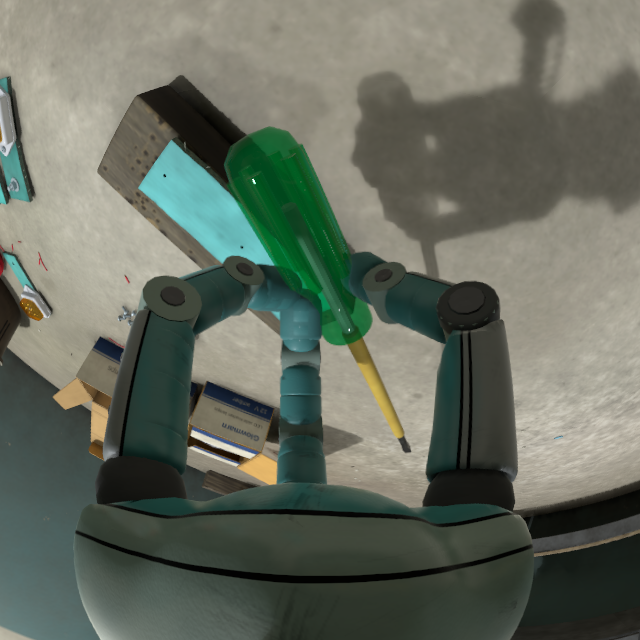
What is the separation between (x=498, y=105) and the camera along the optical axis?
123mm

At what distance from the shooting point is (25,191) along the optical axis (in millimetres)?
207

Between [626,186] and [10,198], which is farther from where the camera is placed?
[10,198]

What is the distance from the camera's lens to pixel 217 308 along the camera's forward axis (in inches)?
3.56

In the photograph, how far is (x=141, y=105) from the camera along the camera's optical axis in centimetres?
12.5

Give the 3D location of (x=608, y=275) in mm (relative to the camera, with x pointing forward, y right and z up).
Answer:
(177, 241, 37)

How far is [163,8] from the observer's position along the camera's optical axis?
0.100 meters

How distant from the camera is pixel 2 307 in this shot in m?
0.391

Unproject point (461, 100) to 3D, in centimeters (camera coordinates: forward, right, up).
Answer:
(12.8, 7.8, 12.1)

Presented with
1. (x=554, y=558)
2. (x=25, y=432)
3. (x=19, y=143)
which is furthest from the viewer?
(x=554, y=558)

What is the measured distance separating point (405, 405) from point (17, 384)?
1.384 m

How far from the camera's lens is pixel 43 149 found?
0.585 ft

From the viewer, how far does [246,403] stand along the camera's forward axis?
1.503 ft

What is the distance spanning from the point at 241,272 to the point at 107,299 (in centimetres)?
34.7

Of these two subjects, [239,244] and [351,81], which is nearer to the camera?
[351,81]

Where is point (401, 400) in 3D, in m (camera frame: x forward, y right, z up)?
(0.380, 0.105, -0.104)

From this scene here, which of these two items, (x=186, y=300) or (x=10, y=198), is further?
(x=10, y=198)

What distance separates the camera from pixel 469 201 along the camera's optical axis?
0.174 metres

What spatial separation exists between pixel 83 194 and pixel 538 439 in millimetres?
725

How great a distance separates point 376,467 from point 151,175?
2.255ft

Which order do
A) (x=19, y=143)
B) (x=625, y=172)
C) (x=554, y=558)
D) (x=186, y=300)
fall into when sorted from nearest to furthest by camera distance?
(x=186, y=300)
(x=625, y=172)
(x=19, y=143)
(x=554, y=558)

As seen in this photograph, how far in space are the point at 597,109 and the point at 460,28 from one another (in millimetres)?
96

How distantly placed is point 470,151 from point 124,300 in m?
0.389
